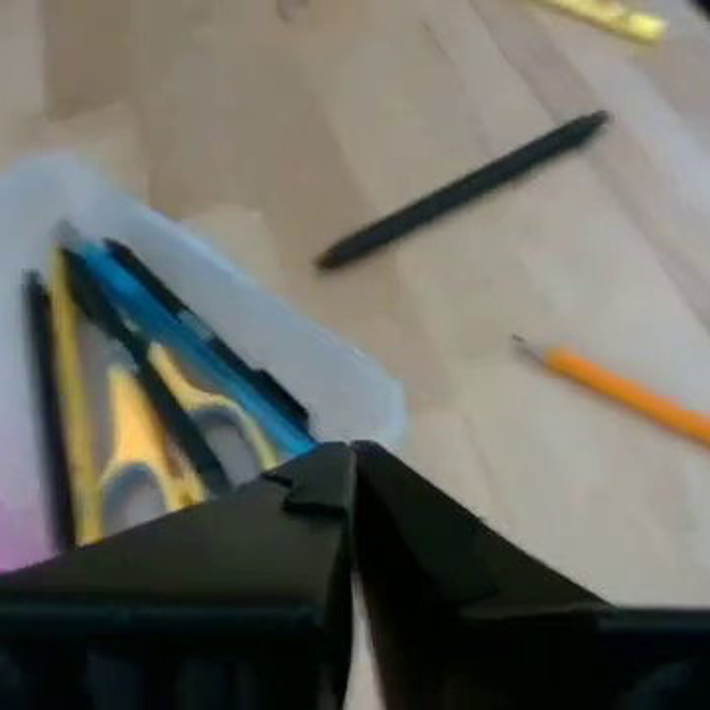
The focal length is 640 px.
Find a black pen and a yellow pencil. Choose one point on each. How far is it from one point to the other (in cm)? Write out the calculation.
Black pen: at (505, 168), depth ≈ 27.5 cm
Yellow pencil: at (681, 421), depth ≈ 21.4 cm
Offset in the image plane ≈ 11.0 cm
Depth offset = 27.5 - 21.4 = 6.1 cm
Distance = √(offset in the image plane² + depth offset²) = √(11.0² + 6.1²) = 12.6 cm
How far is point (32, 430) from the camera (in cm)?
25.3
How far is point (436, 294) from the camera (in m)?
0.256
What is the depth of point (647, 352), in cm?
23.0
